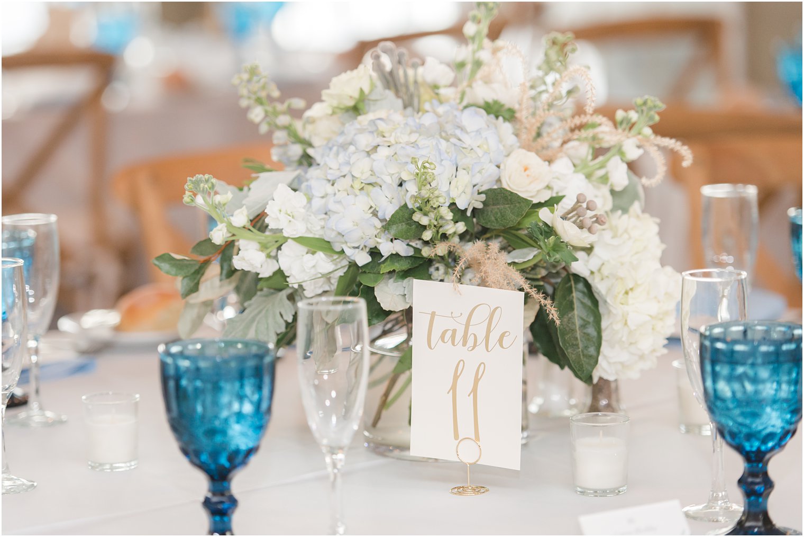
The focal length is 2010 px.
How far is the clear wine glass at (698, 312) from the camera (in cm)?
170.1
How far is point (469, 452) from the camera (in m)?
1.770
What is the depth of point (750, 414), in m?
1.591
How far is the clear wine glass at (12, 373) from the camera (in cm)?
175.7
